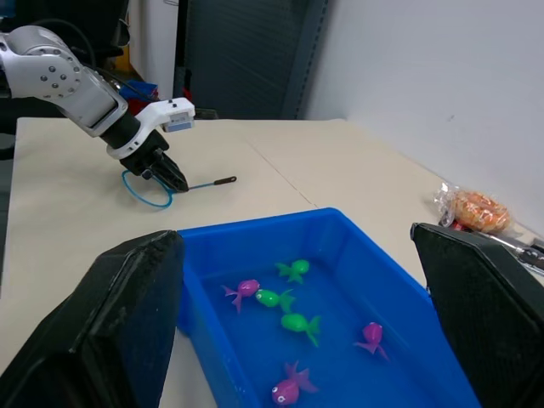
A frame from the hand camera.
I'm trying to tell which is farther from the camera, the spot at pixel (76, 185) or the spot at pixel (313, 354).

the spot at pixel (76, 185)

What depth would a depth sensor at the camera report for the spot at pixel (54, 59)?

318 mm

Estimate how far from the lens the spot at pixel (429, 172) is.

738 mm

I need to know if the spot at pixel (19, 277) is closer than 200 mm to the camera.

no

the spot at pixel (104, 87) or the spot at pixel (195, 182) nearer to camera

the spot at pixel (104, 87)

